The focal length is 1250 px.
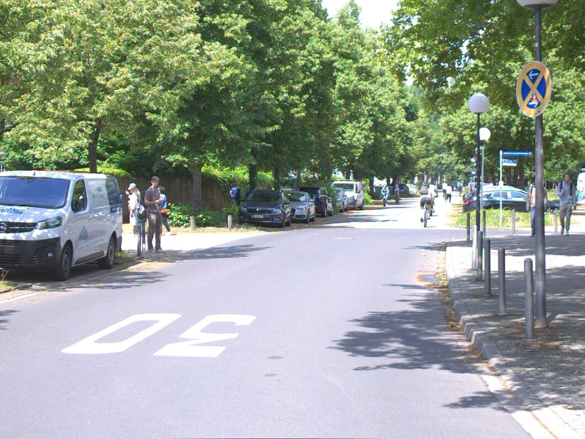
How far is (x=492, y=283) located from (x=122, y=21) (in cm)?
1126

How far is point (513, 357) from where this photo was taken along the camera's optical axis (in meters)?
11.3

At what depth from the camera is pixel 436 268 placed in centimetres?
2477

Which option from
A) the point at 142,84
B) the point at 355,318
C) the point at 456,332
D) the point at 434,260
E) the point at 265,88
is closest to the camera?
the point at 456,332

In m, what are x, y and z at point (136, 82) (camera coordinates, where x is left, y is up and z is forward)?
(3.18, 2.77, 25.43)

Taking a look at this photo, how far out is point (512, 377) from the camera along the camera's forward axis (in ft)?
34.2

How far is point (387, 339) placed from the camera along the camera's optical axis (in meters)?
13.0

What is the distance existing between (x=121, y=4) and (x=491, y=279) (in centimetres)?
1044

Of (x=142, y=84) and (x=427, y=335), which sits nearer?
(x=427, y=335)

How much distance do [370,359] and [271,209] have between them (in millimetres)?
37226

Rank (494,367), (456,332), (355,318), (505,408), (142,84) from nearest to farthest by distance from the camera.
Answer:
(505,408) < (494,367) < (456,332) < (355,318) < (142,84)

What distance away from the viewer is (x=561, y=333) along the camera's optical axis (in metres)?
12.7

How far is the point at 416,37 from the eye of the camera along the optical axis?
29203mm

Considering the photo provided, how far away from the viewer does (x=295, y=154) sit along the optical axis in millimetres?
53818

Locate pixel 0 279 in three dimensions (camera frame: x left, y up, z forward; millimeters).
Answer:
(4625, -948, 19781)

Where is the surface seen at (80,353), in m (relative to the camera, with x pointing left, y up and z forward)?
(1.97, -1.24, 11.64)

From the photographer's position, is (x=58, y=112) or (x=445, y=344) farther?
(x=58, y=112)

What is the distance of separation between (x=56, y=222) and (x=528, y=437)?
1477 cm

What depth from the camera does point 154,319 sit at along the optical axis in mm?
14477

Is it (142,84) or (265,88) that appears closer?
(142,84)

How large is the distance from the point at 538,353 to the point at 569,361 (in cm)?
40

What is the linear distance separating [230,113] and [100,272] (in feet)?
70.5

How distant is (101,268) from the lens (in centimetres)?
2430
